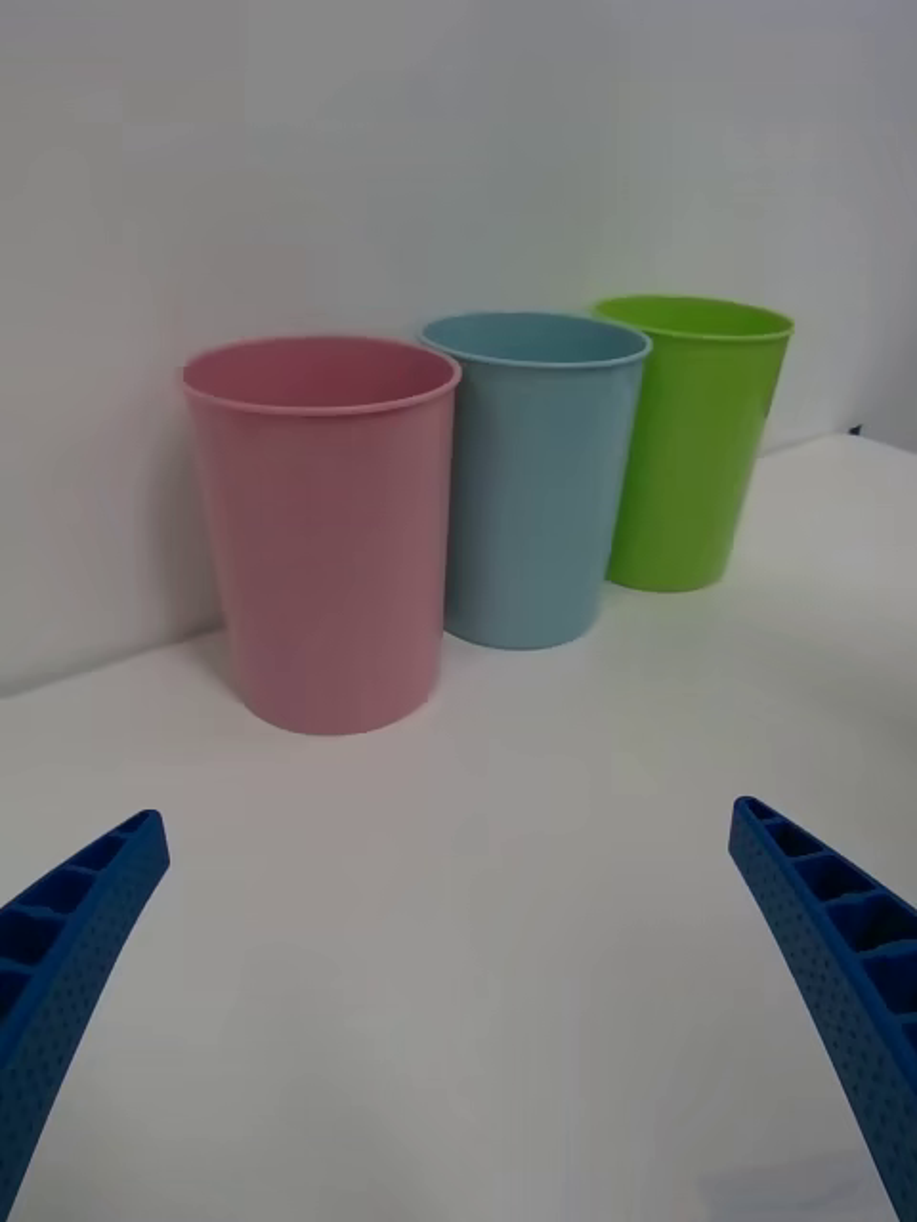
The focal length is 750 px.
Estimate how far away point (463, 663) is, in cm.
58.0
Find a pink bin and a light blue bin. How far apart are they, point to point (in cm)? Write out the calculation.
Pink bin: pixel (325, 499), depth ≈ 41.0 cm
Light blue bin: pixel (543, 430), depth ≈ 49.5 cm
Difference across the image ≈ 14.2 cm
Depth difference = 49.5 − 41.0 = 8.5 cm
Distance = √(difference across the image² + depth difference²) = √(14.2² + 8.5²) = 16.5 cm
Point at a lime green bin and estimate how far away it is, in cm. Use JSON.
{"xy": [707, 388], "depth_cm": 57.3}
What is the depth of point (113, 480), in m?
0.505
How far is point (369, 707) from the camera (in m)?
0.499
